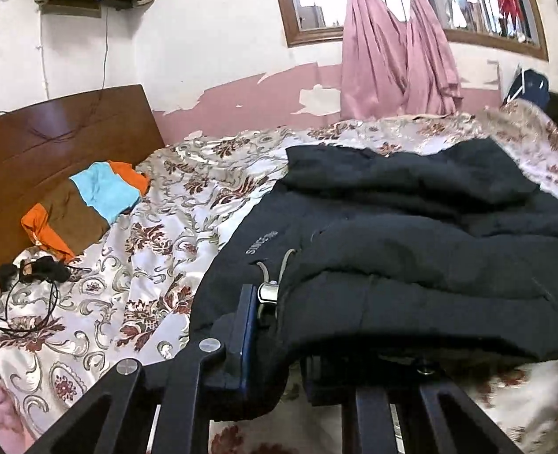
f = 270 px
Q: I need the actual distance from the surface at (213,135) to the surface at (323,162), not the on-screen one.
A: 1.23 metres.
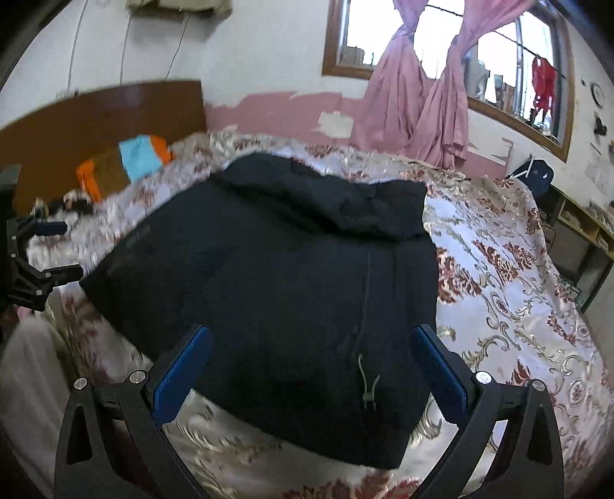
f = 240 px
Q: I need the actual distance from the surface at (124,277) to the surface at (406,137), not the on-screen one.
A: 1.40 metres.
